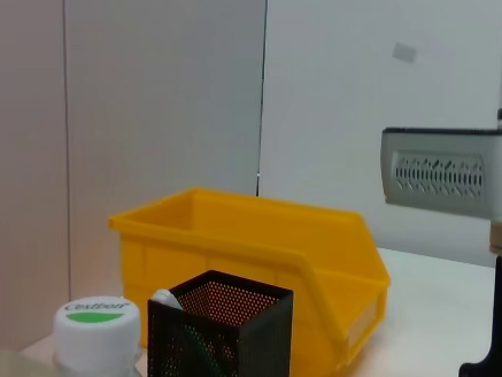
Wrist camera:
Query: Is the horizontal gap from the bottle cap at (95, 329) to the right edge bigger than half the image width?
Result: yes
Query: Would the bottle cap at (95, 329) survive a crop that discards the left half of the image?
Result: no
